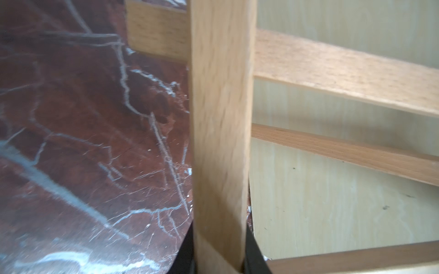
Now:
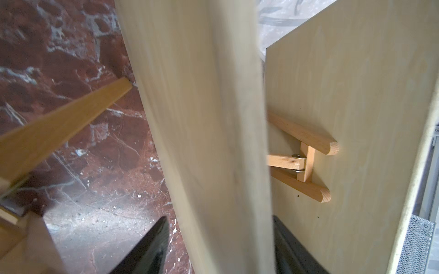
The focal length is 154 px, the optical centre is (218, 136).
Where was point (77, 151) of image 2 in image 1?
[189, 170]
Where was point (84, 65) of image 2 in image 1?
hidden
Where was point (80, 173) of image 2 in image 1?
[187, 195]
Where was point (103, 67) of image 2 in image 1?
hidden
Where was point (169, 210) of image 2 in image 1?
hidden
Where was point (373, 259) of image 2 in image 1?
out of view
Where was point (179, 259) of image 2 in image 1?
out of view
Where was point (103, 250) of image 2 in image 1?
out of view
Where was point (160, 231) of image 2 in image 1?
on the gripper
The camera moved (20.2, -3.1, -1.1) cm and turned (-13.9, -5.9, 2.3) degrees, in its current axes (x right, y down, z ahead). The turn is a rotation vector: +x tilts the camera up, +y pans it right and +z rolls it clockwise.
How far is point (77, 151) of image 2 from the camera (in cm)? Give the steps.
In image 1: (189, 170)
Lens distortion: small
With the camera's turn undone = (189, 170) rotated by (13.9, 5.9, -2.3) degrees = (206, 133)
Shift in x = 206 - 77 = 129 px
Pixels from centre = 206 - 218 = -12 px
Depth = (focal length × move right - pixels from centre × move ahead) / shift = (154 × 20.2 - (-12) × (-1.1)) / 129 = (3110.8 - 13.2) / 129 = 3097.6 / 129 = 24.0 cm
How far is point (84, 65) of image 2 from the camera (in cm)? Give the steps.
In image 1: hidden, so can't triangulate
Depth by eye ≈ 23.1 cm
